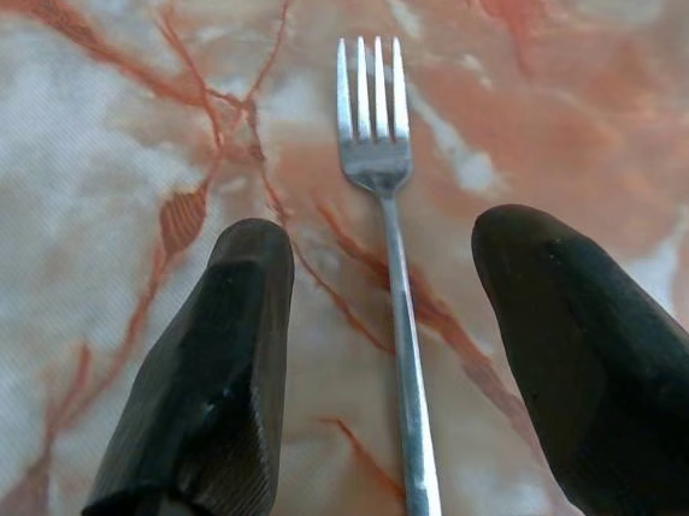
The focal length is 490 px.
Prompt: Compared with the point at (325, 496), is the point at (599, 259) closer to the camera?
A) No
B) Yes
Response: B

